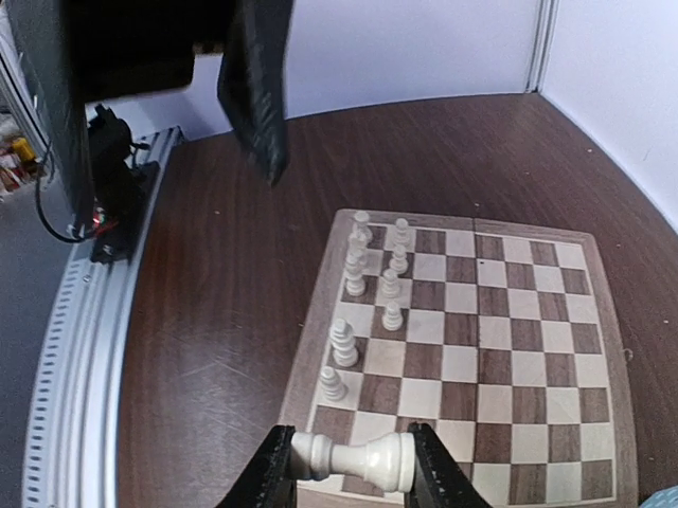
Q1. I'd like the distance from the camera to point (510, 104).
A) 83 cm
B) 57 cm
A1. B) 57 cm

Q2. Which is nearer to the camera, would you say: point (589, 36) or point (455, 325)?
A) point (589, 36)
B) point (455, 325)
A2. B) point (455, 325)

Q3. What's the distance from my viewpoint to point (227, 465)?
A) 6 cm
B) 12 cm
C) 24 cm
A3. C) 24 cm

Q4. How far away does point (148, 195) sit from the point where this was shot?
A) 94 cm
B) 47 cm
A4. B) 47 cm

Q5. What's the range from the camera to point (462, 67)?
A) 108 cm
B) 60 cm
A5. B) 60 cm

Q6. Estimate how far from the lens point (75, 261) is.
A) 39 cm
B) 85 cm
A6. A) 39 cm

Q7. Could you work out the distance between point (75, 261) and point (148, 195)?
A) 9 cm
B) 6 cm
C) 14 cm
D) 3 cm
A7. C) 14 cm

